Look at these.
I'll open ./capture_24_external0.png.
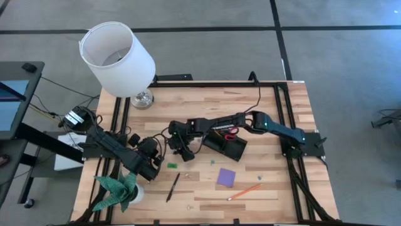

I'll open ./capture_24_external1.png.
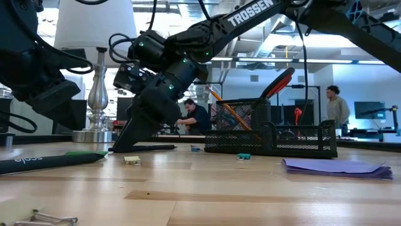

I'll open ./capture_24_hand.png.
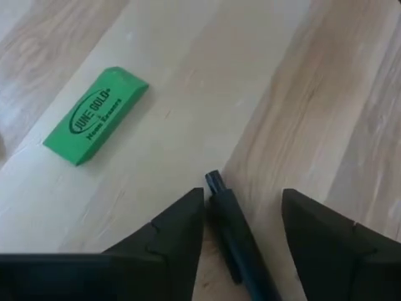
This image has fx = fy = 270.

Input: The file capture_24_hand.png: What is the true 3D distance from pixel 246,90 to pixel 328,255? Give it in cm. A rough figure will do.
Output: 6 centimeters
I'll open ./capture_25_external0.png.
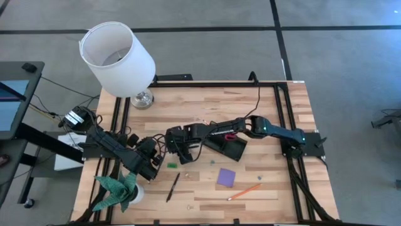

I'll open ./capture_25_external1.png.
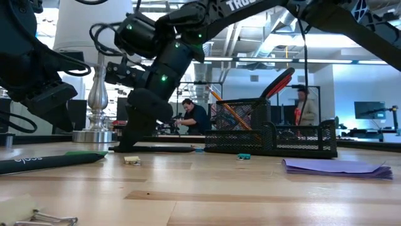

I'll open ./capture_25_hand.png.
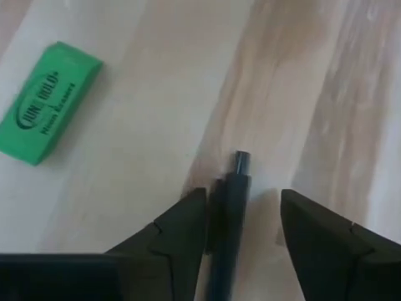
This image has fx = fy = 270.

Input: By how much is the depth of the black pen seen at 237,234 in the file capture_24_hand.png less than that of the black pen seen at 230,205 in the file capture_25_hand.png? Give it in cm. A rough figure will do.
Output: 3 centimeters
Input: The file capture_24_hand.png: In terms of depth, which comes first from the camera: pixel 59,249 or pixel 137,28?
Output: pixel 59,249
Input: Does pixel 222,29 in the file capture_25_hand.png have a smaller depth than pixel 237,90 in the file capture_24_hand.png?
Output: no
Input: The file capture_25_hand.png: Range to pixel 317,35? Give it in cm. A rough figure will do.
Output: 13 centimeters
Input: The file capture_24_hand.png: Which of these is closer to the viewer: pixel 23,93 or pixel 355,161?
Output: pixel 355,161
